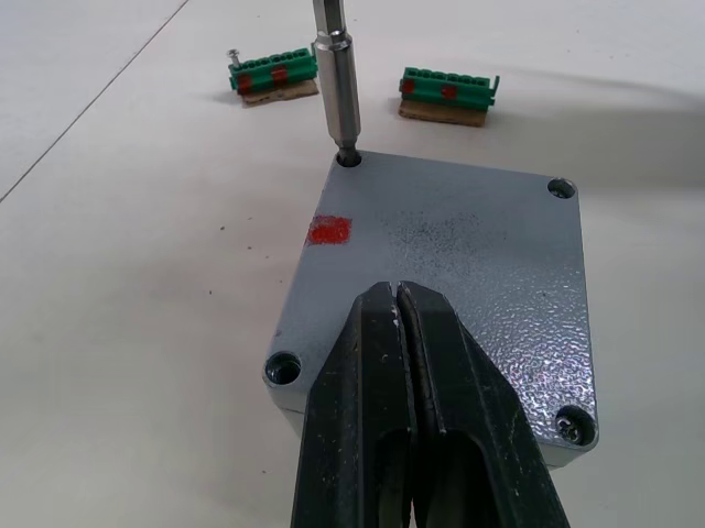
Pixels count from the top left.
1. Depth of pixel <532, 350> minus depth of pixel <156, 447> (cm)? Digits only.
-3
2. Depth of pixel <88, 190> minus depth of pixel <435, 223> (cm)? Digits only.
7
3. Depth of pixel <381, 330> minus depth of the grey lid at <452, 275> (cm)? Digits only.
-3
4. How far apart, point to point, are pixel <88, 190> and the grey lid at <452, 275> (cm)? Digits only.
16
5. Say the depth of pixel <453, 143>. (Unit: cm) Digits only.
20
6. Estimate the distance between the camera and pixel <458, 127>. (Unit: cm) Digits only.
21
